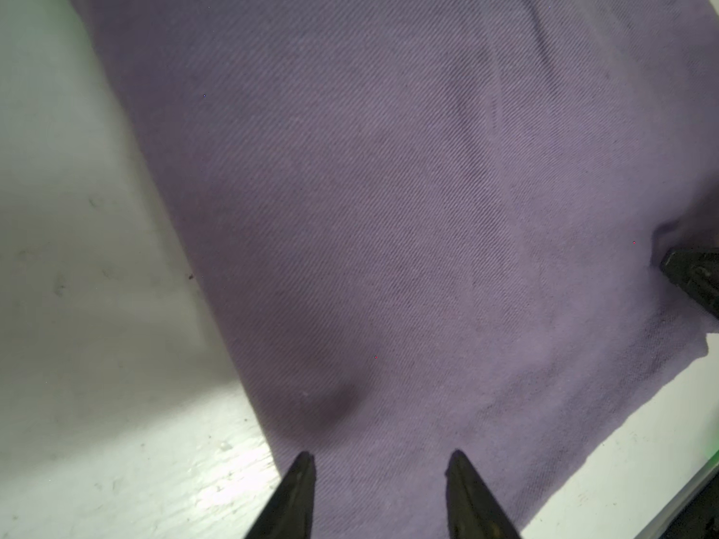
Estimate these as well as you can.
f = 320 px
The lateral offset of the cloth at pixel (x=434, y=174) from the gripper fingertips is 0.020 metres to the right.
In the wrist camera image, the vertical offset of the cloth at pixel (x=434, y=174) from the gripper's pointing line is 0.067 metres up.
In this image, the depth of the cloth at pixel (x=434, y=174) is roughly 0.120 metres.
